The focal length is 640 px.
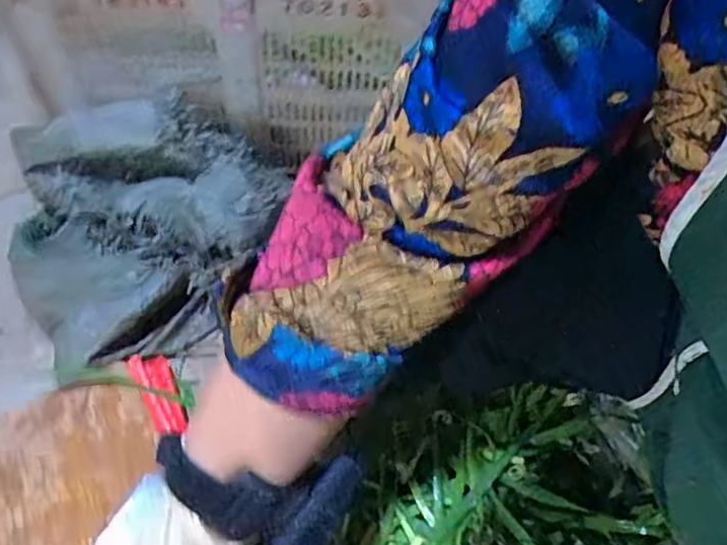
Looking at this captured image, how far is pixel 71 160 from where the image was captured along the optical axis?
2.661 feet

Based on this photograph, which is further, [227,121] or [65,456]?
[227,121]

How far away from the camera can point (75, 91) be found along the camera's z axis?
92.3 cm

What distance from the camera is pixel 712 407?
327 mm

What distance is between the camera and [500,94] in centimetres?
23.1

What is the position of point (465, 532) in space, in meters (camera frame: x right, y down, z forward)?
(0.080, 0.204, 0.498)

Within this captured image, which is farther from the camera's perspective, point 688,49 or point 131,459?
point 131,459

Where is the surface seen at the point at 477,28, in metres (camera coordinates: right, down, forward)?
(0.040, -0.087, 0.229)

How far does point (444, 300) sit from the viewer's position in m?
0.287

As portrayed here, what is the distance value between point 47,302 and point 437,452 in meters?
0.511

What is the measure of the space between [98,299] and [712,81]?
0.702 metres

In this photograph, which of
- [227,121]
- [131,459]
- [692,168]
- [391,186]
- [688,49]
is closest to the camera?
[688,49]

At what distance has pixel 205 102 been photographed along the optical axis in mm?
851

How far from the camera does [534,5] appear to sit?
0.696ft

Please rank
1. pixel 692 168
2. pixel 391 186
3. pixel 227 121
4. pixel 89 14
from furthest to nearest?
1. pixel 227 121
2. pixel 89 14
3. pixel 391 186
4. pixel 692 168

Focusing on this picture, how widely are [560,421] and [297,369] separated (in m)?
0.332

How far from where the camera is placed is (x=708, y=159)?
0.743 ft

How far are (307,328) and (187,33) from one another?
0.662m

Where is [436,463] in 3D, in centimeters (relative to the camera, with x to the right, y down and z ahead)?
(6.0, 15.8, 52.5)

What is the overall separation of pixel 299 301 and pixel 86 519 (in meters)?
0.300

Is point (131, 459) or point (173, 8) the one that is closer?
point (131, 459)

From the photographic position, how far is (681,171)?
0.237 meters

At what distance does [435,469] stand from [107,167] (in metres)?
0.563
